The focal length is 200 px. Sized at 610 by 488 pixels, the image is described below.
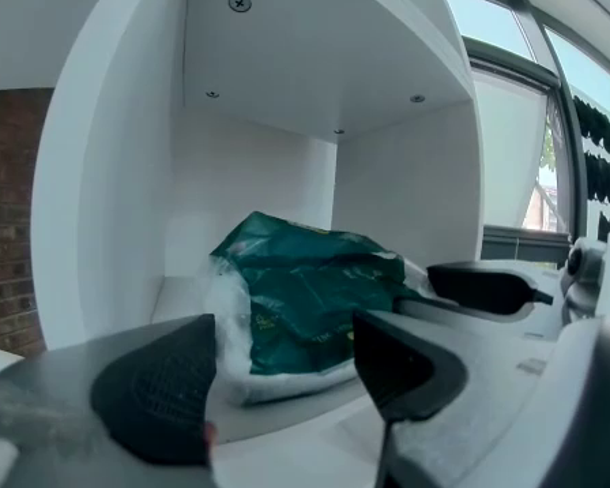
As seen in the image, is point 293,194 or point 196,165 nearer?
point 196,165

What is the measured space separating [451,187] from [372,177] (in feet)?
0.362

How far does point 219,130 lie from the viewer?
242mm

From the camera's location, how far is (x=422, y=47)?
0.321ft

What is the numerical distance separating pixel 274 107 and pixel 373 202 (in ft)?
0.588

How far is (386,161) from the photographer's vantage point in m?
0.248

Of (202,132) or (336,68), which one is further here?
(202,132)

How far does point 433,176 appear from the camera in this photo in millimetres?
196

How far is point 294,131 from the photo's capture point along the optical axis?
281mm

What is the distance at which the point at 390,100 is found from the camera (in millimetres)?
176

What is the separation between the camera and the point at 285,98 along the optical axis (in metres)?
0.190

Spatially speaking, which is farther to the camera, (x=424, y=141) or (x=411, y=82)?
(x=424, y=141)

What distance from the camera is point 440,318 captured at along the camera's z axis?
0.381 ft

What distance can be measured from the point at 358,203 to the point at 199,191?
9.23 inches

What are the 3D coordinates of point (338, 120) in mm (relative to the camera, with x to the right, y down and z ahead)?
(47, -158, 237)

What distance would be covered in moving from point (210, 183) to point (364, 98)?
0.231 metres

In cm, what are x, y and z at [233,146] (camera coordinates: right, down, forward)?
(-10.2, -13.9, 26.1)
